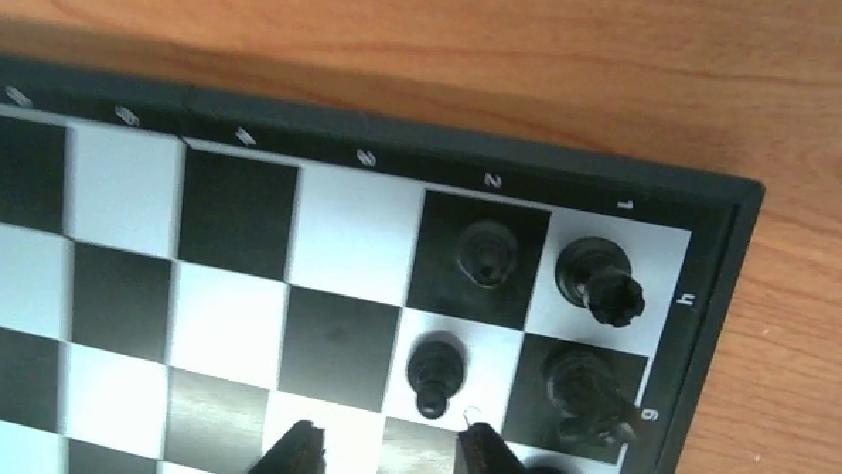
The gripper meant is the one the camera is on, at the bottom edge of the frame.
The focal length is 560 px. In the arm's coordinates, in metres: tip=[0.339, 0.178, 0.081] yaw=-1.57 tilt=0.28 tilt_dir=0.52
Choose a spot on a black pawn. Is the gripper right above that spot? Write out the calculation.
Black pawn: at (435, 364)
Spot straight below the gripper: (422, 355)
Error right in the image ≈ 0.004 m
Error up in the image ≈ -0.002 m
Image right, in the arm's axes = (cos(yaw), sin(yaw)) = (cos(-1.57), sin(-1.57)) = (0.001, -1.000)
Image up, in the arm's axes = (-sin(yaw), cos(yaw)) = (1.000, 0.001)
Move = error right × image right + error up × image up = 0.004 × (0.001, -1.000) + (-0.002) × (1.000, 0.001) = (-0.002, -0.004) m
Target = tip + move = (0.339, 0.178) + (-0.002, -0.004) = (0.337, 0.174) m
Length of the move = √((-0.002)² + (-0.004)²) = 0.004 m
Lined up (within 0.02 m)? 0.004 < 0.02, so yes
